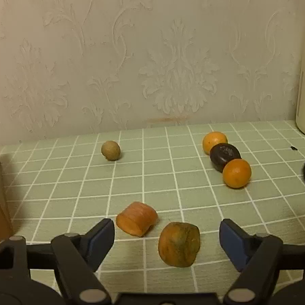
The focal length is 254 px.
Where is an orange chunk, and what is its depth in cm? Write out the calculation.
Location: (137, 223)
Edge pixels: (124, 232), (150, 206)
Apparent span = sqrt((150 - 124)^2 + (232 - 206)^2) = 37 px
Physical span ≈ 3.2 cm
Distance from the camera = focal length * physical span / apparent span = 254 * 3.2 / 37 = 22.0 cm
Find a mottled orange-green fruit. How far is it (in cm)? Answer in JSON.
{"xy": [179, 249], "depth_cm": 18.1}
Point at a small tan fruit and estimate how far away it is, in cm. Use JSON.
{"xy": [110, 150], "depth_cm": 33.3}
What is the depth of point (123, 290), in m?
0.173
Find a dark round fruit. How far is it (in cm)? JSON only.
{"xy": [224, 156], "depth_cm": 29.4}
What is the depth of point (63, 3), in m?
0.329
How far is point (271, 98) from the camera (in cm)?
44.3
